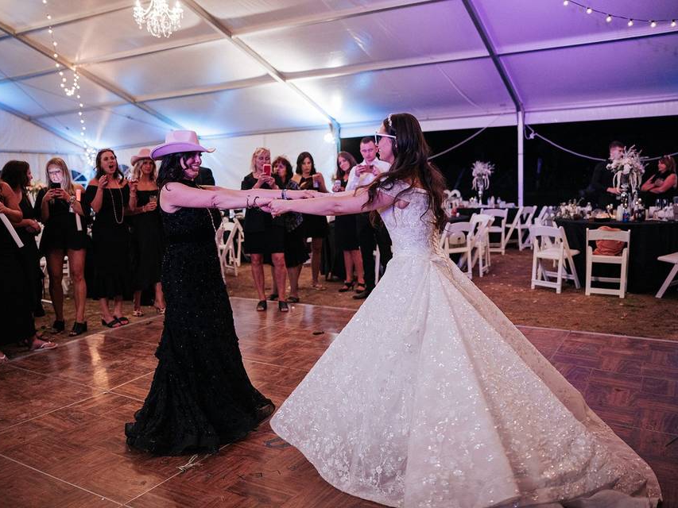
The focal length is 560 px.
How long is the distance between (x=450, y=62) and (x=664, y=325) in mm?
5938

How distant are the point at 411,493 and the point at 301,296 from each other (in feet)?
15.7

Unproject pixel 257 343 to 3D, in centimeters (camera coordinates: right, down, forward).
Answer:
(-69, 76, 475)

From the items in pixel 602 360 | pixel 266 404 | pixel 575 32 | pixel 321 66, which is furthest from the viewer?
pixel 321 66

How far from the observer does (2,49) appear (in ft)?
35.1

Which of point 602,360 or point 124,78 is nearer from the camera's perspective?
point 602,360

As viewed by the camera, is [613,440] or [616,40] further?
[616,40]

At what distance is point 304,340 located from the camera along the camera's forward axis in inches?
188

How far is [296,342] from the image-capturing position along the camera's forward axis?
4.75m

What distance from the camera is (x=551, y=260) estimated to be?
9133 millimetres

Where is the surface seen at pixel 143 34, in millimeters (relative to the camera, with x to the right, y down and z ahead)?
(-3454, -3881, 9773)

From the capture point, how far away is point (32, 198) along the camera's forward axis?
8460 mm

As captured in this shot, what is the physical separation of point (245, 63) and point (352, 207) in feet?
29.2

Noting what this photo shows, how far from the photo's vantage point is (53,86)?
39.6 ft

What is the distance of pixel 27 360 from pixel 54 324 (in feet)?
3.33

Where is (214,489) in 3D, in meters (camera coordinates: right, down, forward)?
(-0.55, 1.05, 2.46)

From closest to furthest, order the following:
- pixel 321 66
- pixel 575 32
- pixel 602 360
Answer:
pixel 602 360 < pixel 575 32 < pixel 321 66

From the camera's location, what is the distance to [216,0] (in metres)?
8.64

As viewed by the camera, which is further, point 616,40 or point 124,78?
point 124,78

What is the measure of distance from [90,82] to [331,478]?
1170 centimetres

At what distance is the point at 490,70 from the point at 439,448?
8.68 m

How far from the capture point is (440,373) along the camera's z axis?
2.20 m

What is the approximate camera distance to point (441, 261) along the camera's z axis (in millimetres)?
2557
